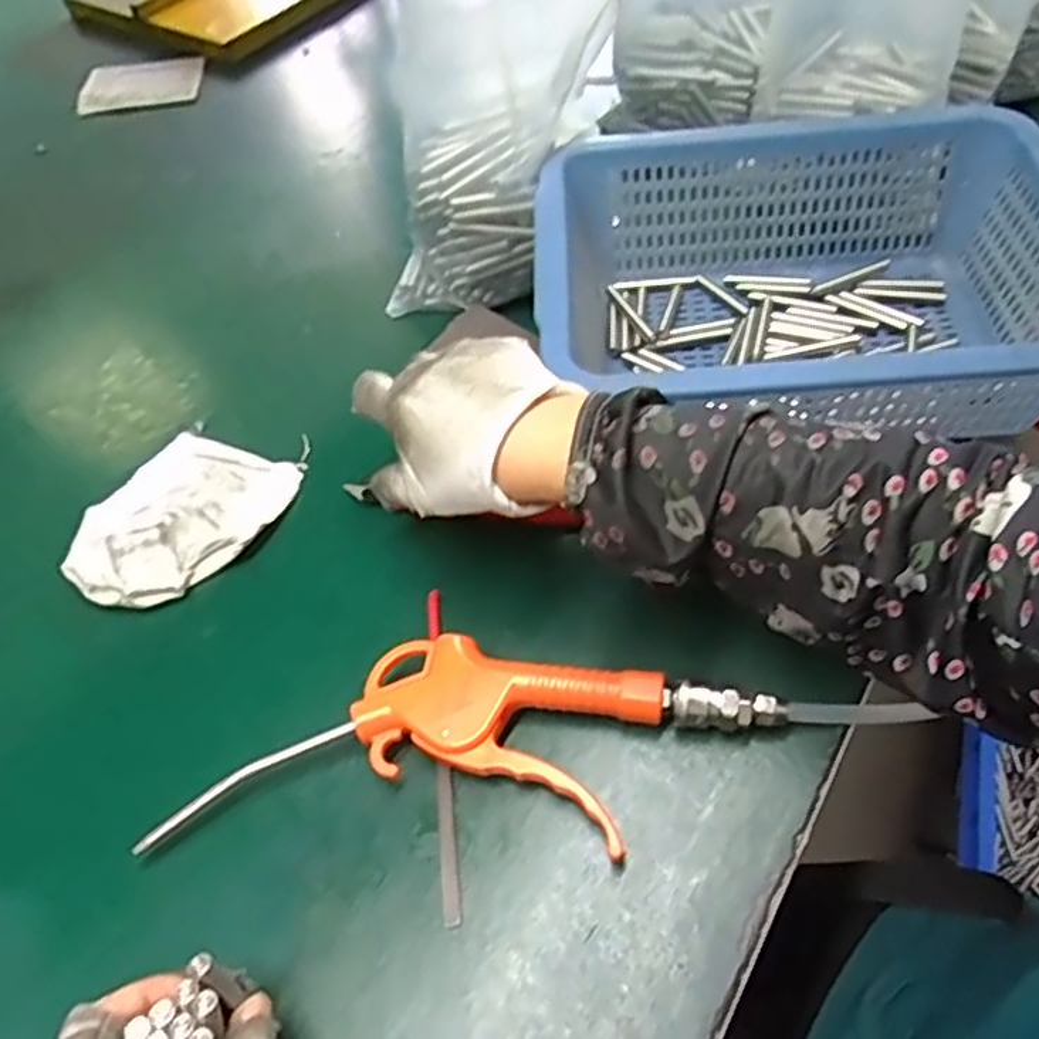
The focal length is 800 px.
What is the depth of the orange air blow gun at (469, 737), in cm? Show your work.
Opposite edges: (133, 854), (789, 708)
True size: about 30.4 cm
Size in the image = sqrt((789 - 133)^2 + (854 - 708)^2) = 672 px
Distance = focal length * true size / size in the image = 800 * 30.4 / 672 = 36.2 cm
